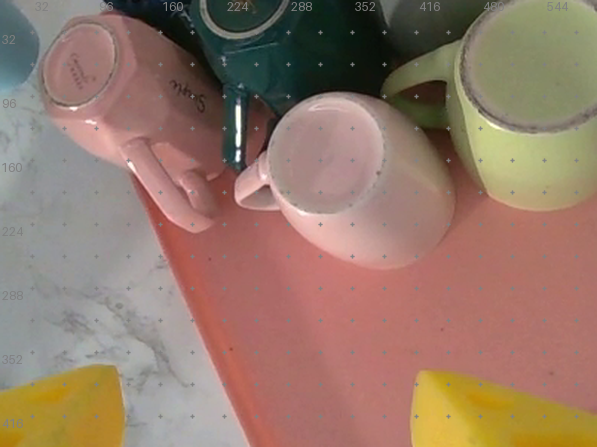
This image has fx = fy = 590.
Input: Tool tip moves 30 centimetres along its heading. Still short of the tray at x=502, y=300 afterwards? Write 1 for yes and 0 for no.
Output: 0
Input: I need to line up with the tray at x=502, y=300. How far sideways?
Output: Maybe 11.8 centimetres to the right.
